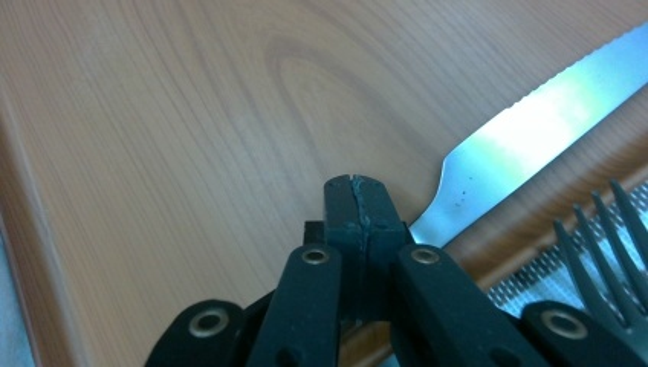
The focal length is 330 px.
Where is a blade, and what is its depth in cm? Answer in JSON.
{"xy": [514, 146], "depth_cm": 10.1}
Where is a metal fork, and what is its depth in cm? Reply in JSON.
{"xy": [624, 321], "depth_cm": 7.2}
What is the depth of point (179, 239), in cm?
13.0
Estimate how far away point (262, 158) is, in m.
0.13
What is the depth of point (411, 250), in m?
0.07
